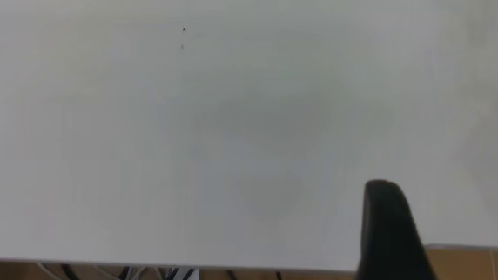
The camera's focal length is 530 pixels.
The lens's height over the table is 47.1 cm.
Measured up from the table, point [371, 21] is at 0.0 cm.
